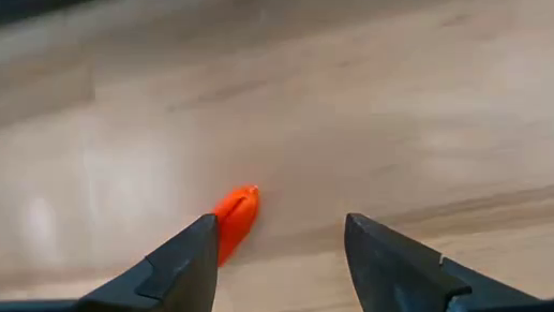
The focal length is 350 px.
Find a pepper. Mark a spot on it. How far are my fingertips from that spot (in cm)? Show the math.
Where the fingertips would meet: pixel (290, 229), depth ≈ 10.9 cm
Pepper: pixel (235, 217), depth ≈ 11.6 cm
Ahead = object depth - fingertip depth = 11.6 - 10.9 = 0.7 cm
Right of the fingertips ≈ -1.8 cm
Down from the fingertips ≈ -0.3 cm
Total distance = sqrt(ahead^2 + right^2 + down^2) = sqrt(0.7^2 + (-1.8)^2 + (-0.3)^2) = 2.0 cm
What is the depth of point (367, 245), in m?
0.09
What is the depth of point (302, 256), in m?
0.12
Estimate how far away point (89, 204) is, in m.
0.13
